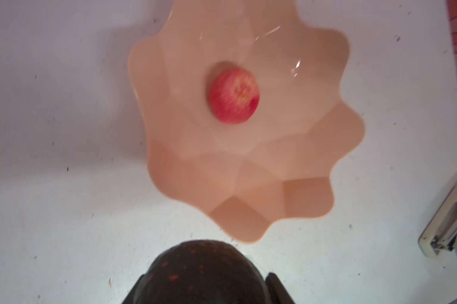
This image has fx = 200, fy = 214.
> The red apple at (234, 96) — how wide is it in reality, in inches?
2.2 in
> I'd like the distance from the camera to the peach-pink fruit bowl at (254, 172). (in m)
0.247 m
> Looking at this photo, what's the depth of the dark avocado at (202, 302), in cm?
6.5 cm
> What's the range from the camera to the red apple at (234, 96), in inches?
8.1 in
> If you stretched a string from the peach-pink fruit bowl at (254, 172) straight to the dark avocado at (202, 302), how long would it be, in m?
0.198 m
